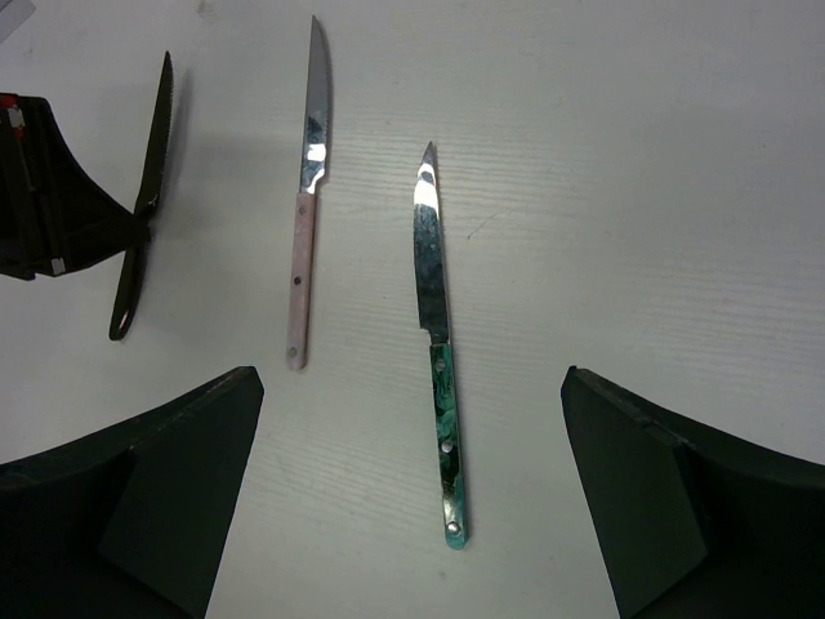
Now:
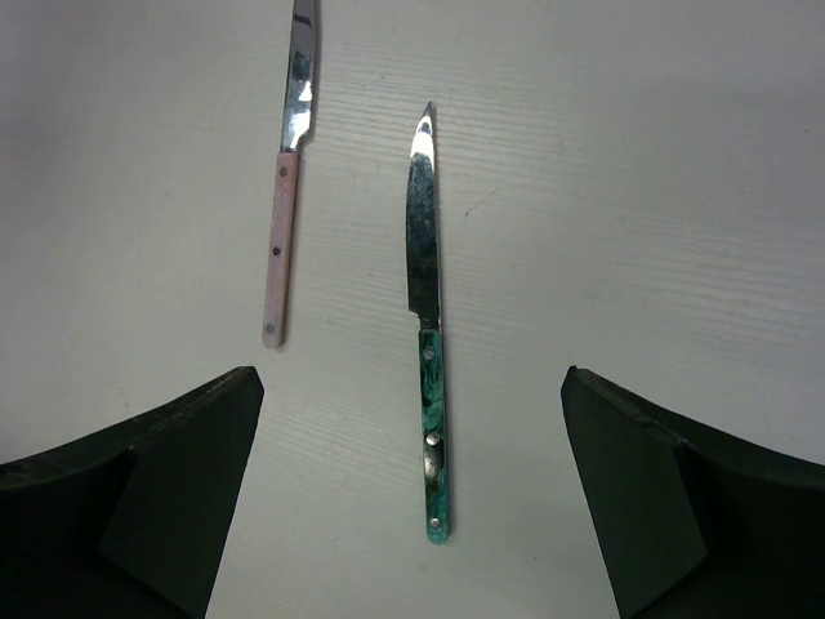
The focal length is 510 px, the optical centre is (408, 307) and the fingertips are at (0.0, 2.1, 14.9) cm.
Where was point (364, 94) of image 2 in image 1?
[372, 138]
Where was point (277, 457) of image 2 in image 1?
[302, 474]
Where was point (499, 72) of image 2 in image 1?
[490, 113]
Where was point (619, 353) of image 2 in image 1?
[615, 356]
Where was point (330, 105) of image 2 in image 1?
[342, 149]
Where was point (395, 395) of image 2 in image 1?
[411, 408]
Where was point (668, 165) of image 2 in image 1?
[646, 183]
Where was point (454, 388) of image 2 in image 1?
[465, 399]
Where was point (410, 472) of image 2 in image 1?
[428, 481]
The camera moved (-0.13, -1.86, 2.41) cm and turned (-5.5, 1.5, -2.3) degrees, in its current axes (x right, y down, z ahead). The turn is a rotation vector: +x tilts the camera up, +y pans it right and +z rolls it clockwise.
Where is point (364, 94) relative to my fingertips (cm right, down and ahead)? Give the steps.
Same point in image 1: (372, 138)
Lens distortion: small
With the camera's turn undone = (372, 138) rotated by (5.5, -1.5, 2.3) degrees = (365, 80)
Disparity in y = 80 - 94 = -14 px
Pixels from centre = 80 - 307 = -227 px
Depth = (focal length * move down - pixels from centre * move ahead) / disparity = (510 * (-1.86) - (-227) * 2.41) / (-14) = (-948.6 - (-547.07)) / (-14) = -401.53 / (-14) = 28.7 cm
Right of the camera = (x - centre x) * depth / focal length = (364 - 408) * 28.7 / 510 = -2.5 cm
Down from the camera = (y - centre y) * depth / focal length = (94 - 307) * 28.7 / 510 = -12.0 cm
Offset = (right, down, depth) - fingertips = (-2.5, -12.0, 28.7) - (0.0, 2.1, 14.9) = (-2.5, -14.1, 13.8) cm
Is that point where the fingertips would close? no
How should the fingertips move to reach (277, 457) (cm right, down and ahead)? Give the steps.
Same point in image 1: (302, 474)
Lens distortion: small
With the camera's turn undone = (302, 474) rotated by (5.5, -1.5, 2.3) degrees = (285, 418)
Disparity in y = 418 - 457 = -39 px
Pixels from centre = 418 - 307 = 111 px
Depth = (focal length * move down - pixels from centre * move ahead) / disparity = (510 * (-1.86) - 111 * 2.41) / (-39) = (-948.6 - 267.51) / (-39) = -1216.11 / (-39) = 31.2 cm
Right of the camera = (x - centre x) * depth / focal length = (277 - 408) * 31.2 / 510 = -8.0 cm
Down from the camera = (y - centre y) * depth / focal length = (457 - 307) * 31.2 / 510 = 9.2 cm
Offset = (right, down, depth) - fingertips = (-8.0, 9.2, 31.2) - (0.0, 2.1, 14.9) = (-8.0, 7.1, 16.3) cm
Is that point where the fingertips would close? no
